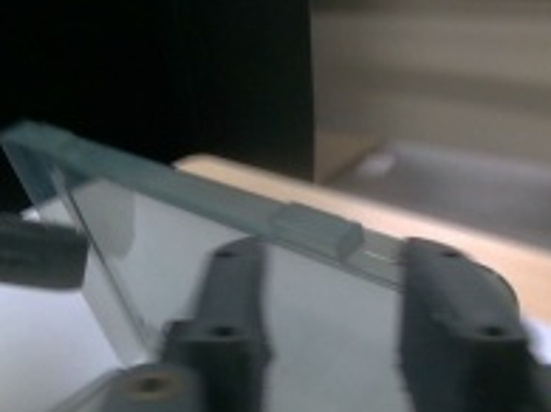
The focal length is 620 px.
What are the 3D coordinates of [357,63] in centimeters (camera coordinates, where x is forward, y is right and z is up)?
(162.2, 21.3, 36.8)

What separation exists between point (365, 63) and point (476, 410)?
159.1 cm

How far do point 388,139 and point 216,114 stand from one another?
25.41 inches

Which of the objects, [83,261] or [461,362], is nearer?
[461,362]

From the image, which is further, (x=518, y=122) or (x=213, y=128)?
(x=518, y=122)

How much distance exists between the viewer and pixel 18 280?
0.251m

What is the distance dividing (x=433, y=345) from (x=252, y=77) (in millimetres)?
1162

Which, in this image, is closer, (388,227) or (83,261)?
(83,261)

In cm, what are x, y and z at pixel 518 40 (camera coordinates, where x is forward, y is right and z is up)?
(135.2, 52.8, 35.7)

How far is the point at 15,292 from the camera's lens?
45.2cm

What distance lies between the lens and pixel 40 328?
40.6 cm

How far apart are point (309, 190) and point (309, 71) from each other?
2.565ft

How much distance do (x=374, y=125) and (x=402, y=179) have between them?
0.226 m

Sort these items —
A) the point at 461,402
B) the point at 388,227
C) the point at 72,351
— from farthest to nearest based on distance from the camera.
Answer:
the point at 388,227 → the point at 72,351 → the point at 461,402

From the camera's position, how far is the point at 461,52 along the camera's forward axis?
1.438m

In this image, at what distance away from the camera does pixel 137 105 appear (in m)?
1.058

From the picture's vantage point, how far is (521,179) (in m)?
1.532

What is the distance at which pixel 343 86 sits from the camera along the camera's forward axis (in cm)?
168.3

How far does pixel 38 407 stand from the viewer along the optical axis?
0.338 meters

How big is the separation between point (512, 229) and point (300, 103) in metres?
0.691

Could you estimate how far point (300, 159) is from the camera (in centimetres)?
138.4

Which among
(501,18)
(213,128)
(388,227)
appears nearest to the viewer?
(388,227)

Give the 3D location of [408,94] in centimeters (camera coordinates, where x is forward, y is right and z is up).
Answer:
(157.5, 33.7, 28.0)
